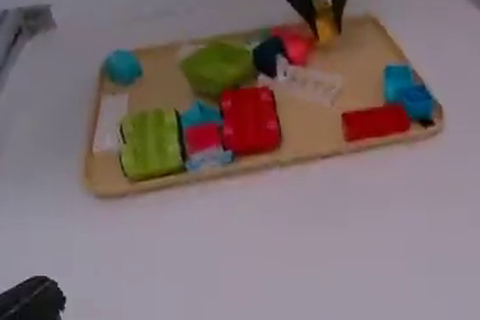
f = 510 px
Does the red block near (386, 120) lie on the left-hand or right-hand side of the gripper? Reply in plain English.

The lateral correction needed for the red block near (386, 120) is to the right.

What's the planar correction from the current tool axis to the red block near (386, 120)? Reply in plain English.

To line the gripper up with the red block near (386, 120) in its own frame, it should move 8.3 cm right and 16.0 cm down.

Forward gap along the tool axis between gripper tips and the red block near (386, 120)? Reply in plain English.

The red block near (386, 120) lies ahead of the gripper tips, along the gripper axis, by 40.1 cm.

